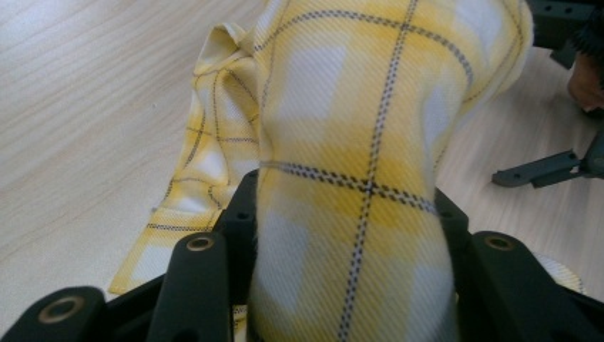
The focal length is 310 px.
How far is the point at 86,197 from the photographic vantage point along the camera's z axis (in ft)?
0.456

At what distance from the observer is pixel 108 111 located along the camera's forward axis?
157 millimetres

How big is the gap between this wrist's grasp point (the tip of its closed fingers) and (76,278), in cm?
11.0

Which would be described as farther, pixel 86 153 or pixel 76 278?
pixel 86 153

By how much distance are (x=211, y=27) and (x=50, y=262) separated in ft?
0.499

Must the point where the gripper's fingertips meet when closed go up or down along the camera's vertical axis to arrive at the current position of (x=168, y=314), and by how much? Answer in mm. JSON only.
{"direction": "down", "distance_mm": 17}

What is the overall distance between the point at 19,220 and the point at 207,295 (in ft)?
0.409

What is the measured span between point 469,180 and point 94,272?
0.209m

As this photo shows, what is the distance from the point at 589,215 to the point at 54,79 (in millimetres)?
334

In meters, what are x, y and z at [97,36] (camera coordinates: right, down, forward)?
(-0.115, -0.076, 0.172)

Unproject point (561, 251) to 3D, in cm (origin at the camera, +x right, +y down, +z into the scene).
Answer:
(16.3, 5.0, 19.2)

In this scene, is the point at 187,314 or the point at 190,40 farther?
the point at 190,40

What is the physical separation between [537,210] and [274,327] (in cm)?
21.2

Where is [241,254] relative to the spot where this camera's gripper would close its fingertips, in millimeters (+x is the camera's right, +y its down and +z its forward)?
(-25, 13, -36)

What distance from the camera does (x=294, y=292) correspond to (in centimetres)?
6.0

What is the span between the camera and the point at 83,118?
15.2 centimetres

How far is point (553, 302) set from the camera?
0.053 metres

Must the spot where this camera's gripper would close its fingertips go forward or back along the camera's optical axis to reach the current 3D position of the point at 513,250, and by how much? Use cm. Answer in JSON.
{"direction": "back", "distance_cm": 4.6}

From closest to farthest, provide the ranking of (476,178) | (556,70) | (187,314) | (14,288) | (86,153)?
(187,314), (14,288), (86,153), (476,178), (556,70)

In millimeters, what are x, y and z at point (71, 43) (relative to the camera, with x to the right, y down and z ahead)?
(-125, -69, 167)

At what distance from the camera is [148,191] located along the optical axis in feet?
0.480

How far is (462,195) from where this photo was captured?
0.628 feet

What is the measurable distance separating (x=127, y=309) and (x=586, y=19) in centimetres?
25.4

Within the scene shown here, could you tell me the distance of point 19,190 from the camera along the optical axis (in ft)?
0.438

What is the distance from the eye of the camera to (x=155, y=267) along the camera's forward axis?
0.116m

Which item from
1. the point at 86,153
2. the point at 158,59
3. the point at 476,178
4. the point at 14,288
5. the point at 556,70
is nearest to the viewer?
the point at 14,288

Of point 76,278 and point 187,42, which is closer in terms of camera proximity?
point 76,278
